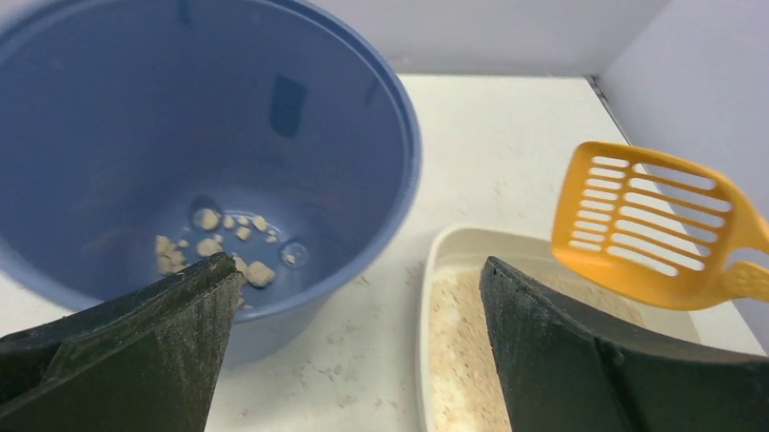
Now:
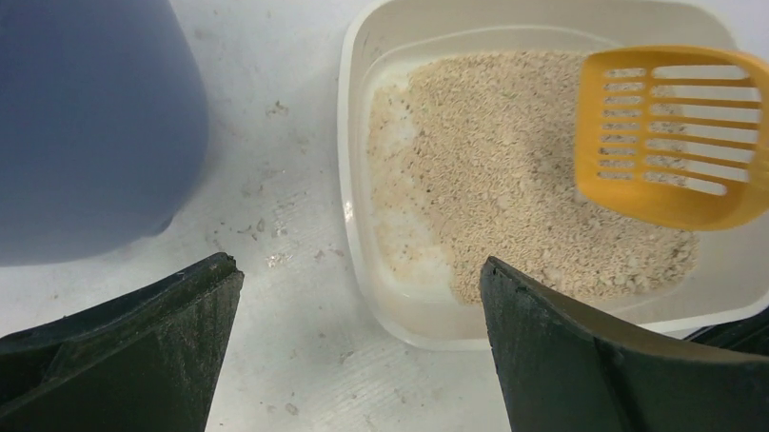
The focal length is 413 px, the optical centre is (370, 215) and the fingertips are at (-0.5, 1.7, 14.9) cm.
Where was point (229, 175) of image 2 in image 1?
[320, 324]
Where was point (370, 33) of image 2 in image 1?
[443, 245]
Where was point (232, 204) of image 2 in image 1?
[318, 347]
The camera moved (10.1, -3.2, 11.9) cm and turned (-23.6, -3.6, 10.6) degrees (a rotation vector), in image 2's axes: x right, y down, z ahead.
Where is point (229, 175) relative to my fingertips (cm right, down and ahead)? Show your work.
In image 1: (320, 324)
Lens distortion: small
Corrected for the turn = (320, 324) rotated by (23.6, 3.6, -10.6) degrees = (352, 156)
Shift in x = 352 - 229 = 123 px
Pixels from centre = 352 - 370 = -18 px
Depth = (focal length * move right - pixels from centre * move ahead) / shift = (413 * 10.1 - (-18) * 11.9) / 123 = (4171.3 - (-214.2)) / 123 = 4385.5 / 123 = 35.7 cm
Right of the camera = (x - centre x) * depth / focal length = (229 - 370) * 35.7 / 413 = -12.2 cm
Down from the camera = (y - centre y) * depth / focal length = (175 - 215) * 35.7 / 413 = -3.5 cm
Offset = (right, down, depth) - fingertips = (-12.2, -3.5, 35.7) - (-0.5, 1.7, 14.9) = (-11.7, -5.2, 20.8) cm
Would the fingertips close on that exact spot? no
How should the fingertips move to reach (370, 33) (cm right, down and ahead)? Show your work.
In image 1: (443, 245)
Lens distortion: small
Corrected for the turn = (443, 245) rotated by (23.6, 3.6, -10.6) degrees = (464, 51)
Shift in x = 464 - 370 = 94 px
Pixels from centre = 464 - 370 = 94 px
Depth = (focal length * move right - pixels from centre * move ahead) / shift = (413 * 10.1 - 94 * 11.9) / 94 = (4171.3 - 1118.6) / 94 = 3052.7 / 94 = 32.5 cm
Right of the camera = (x - centre x) * depth / focal length = (370 - 370) * 32.5 / 413 = 0.0 cm
Down from the camera = (y - centre y) * depth / focal length = (33 - 215) * 32.5 / 413 = -14.3 cm
Offset = (right, down, depth) - fingertips = (0.0, -14.3, 32.5) - (-0.5, 1.7, 14.9) = (0.5, -16.0, 17.6) cm
Would the fingertips close on that exact spot? no
